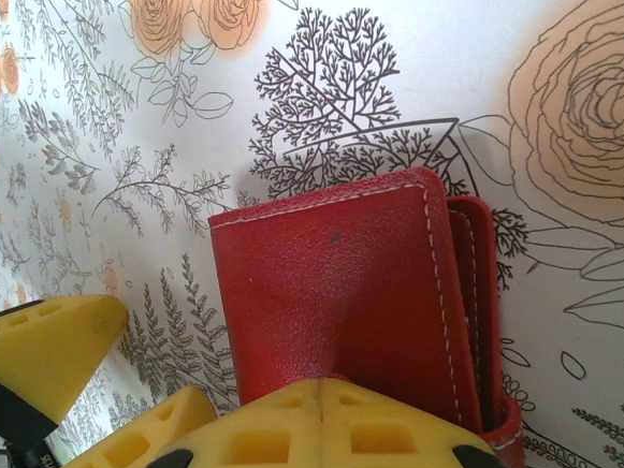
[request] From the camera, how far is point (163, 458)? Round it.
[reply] 6cm, roughly.
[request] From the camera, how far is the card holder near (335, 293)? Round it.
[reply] 9cm, roughly.
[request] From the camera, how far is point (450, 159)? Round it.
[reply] 9cm, roughly.
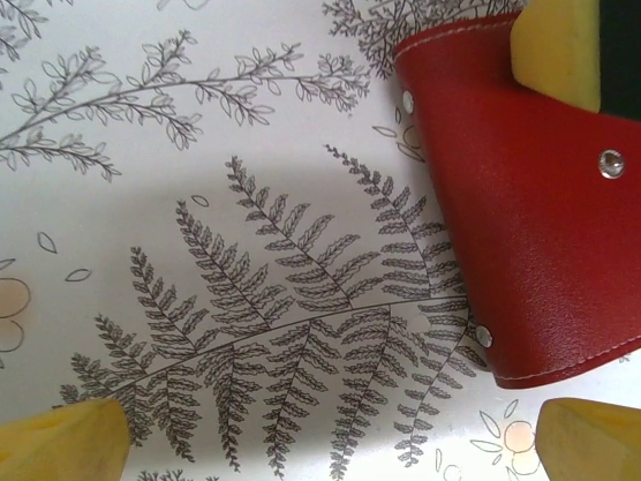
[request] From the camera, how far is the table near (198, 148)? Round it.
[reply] 13cm, roughly.
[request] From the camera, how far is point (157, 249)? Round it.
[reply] 13cm, roughly.
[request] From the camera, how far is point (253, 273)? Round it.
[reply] 13cm, roughly.
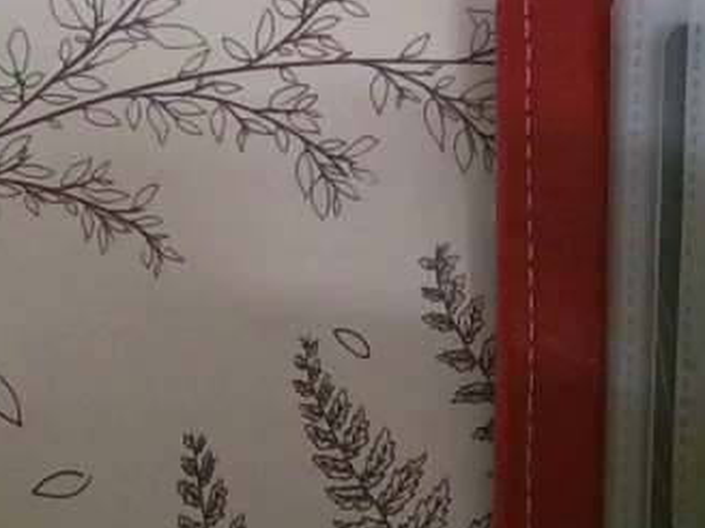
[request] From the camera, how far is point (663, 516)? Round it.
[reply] 10cm, roughly.
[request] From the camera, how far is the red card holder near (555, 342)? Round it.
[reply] 10cm, roughly.
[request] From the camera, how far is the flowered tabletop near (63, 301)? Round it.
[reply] 10cm, roughly.
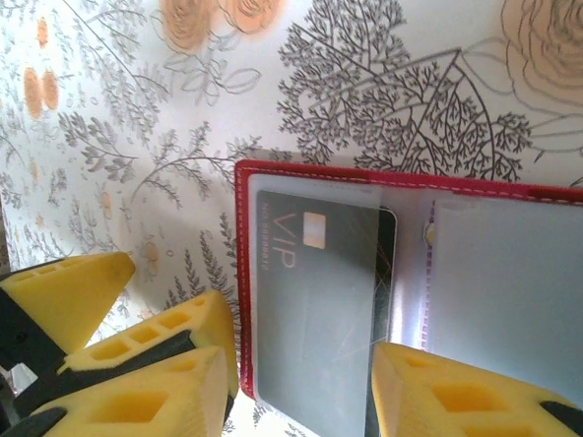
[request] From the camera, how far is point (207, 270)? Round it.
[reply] 19cm, roughly.
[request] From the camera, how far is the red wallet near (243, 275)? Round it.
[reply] 16cm, roughly.
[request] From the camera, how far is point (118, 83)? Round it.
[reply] 21cm, roughly.
